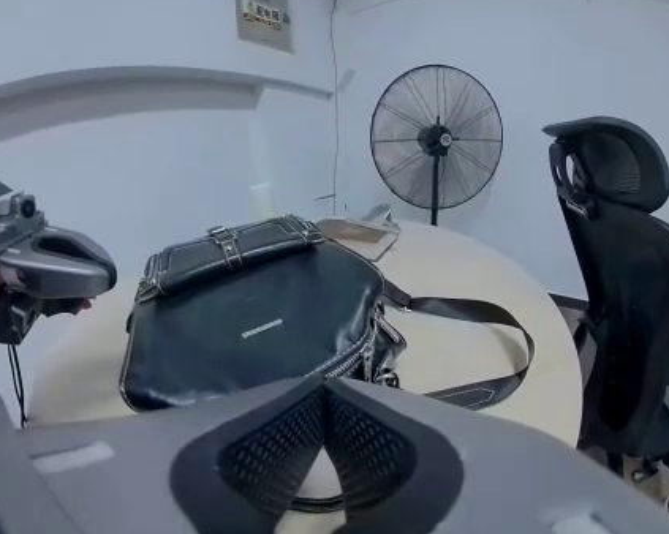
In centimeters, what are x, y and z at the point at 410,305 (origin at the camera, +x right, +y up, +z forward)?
(12.0, -6.1, 36.6)

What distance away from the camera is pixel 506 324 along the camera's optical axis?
0.905 ft

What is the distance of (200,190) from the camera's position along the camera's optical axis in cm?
108.8

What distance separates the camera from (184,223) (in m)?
1.063

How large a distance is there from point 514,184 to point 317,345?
155.1 centimetres

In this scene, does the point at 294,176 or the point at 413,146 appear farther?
the point at 294,176

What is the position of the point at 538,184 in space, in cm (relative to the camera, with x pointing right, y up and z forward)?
(117.3, 46.7, 109.1)

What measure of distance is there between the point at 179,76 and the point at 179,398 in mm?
1327

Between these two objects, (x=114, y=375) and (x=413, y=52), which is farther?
(x=413, y=52)

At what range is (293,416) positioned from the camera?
80mm

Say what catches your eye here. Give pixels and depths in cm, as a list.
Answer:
- fan (435,139): 115.4 cm

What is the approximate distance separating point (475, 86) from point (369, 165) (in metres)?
0.849

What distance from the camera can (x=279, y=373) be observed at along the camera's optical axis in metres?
0.160

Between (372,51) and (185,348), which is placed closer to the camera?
(185,348)

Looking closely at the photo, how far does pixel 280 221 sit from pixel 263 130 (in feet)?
4.054

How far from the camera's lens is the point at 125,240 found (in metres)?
0.850

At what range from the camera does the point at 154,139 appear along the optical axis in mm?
839

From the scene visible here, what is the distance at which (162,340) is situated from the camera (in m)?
0.171
